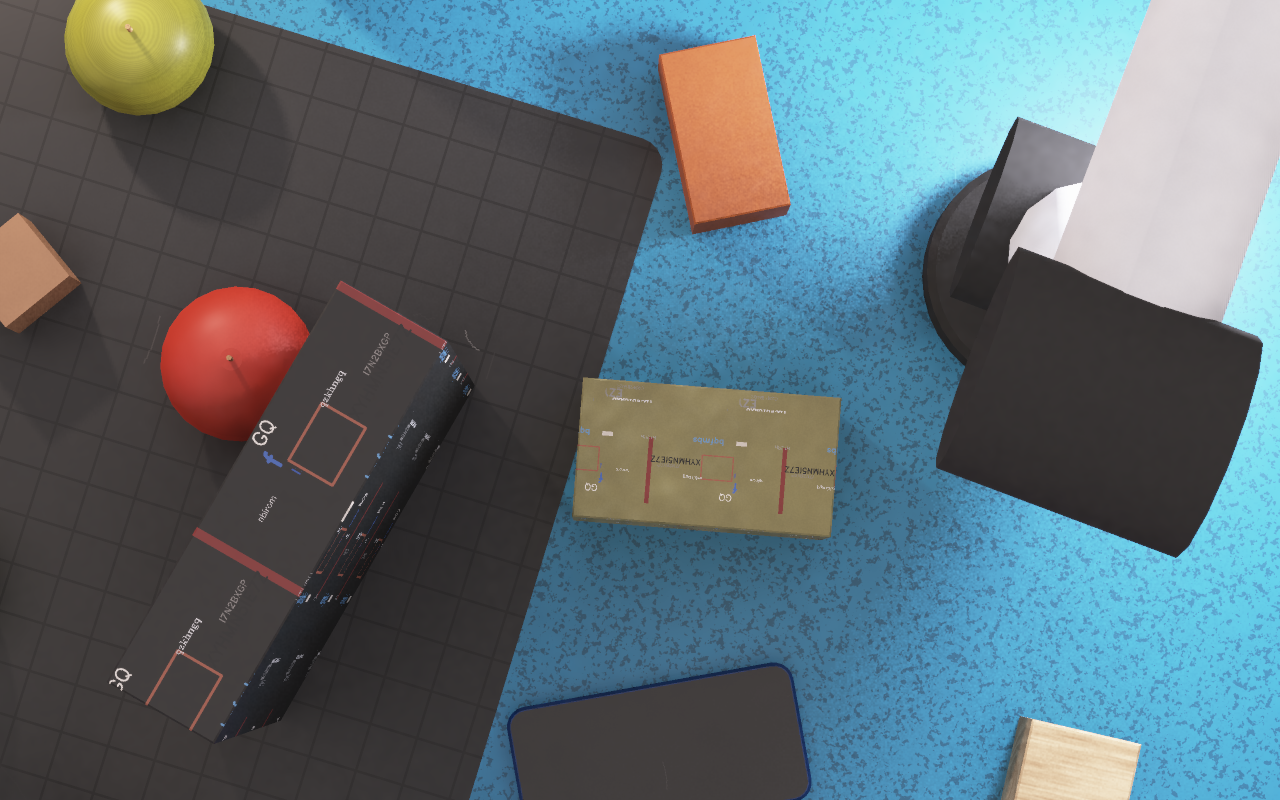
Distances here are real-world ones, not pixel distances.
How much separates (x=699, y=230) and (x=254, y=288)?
0.225 meters

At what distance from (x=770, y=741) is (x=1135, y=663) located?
189 millimetres

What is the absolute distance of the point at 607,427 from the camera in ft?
5.570

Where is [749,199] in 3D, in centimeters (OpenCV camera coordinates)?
(5.4, -9.9, 173.8)

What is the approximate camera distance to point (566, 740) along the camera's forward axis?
1.762 m

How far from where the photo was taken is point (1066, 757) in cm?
171.7

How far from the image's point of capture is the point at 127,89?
5.675ft

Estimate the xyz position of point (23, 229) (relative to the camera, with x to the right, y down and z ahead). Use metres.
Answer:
(-0.305, -0.084, 1.742)

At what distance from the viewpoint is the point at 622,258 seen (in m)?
1.785

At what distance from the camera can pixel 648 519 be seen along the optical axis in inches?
66.75

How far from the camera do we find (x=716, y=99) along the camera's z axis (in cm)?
174.1

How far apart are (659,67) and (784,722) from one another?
0.335 metres

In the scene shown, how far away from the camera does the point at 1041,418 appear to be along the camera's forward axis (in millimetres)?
1277

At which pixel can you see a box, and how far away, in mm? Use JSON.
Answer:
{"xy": [706, 459], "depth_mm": 1697}

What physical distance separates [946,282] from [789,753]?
248 millimetres
